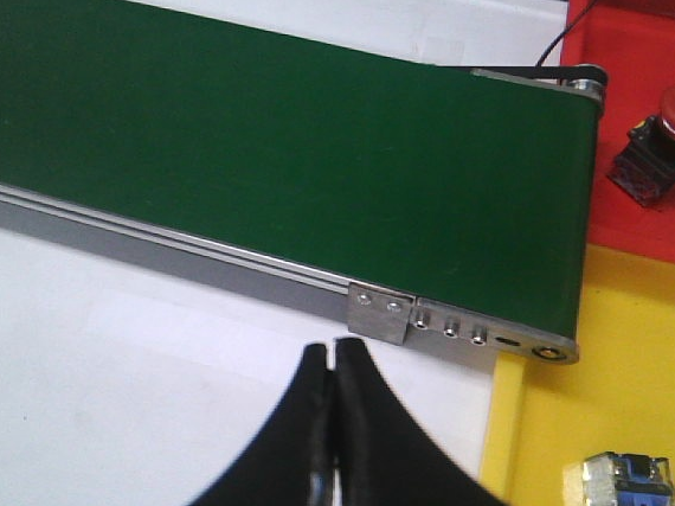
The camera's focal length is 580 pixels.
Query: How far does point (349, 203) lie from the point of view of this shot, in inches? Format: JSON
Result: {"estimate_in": 12.2}
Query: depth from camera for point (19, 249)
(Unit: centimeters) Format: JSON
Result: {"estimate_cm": 38.2}
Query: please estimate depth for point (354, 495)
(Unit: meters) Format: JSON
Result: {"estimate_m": 0.077}
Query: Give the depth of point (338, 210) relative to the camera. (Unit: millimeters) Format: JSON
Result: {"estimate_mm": 307}
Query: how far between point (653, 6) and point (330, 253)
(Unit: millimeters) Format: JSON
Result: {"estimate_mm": 343}
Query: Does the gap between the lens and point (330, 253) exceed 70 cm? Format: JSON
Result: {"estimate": false}
